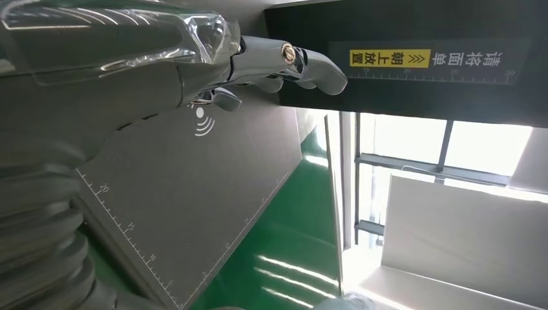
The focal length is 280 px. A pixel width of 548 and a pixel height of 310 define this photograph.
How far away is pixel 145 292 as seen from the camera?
11.67 inches
